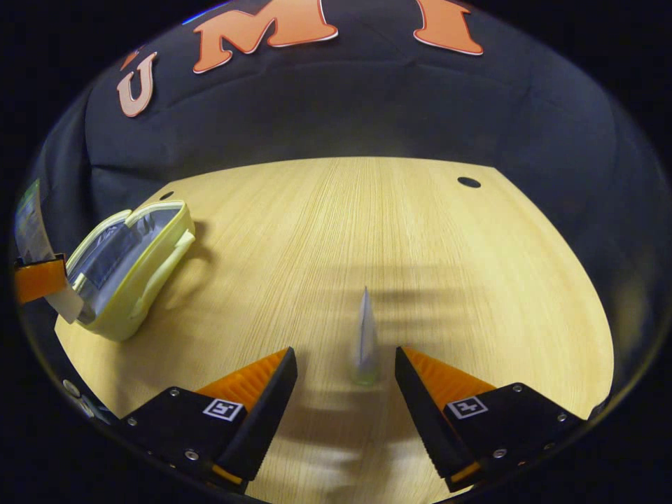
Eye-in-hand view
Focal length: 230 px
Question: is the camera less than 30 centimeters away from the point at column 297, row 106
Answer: Nope.

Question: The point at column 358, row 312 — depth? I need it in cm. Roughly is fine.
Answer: 21 centimeters.

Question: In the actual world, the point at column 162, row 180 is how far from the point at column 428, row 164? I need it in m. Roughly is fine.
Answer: 0.90 meters.

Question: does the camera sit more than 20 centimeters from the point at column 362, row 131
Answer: Yep.

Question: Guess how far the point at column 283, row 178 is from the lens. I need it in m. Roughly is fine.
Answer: 0.48 meters.

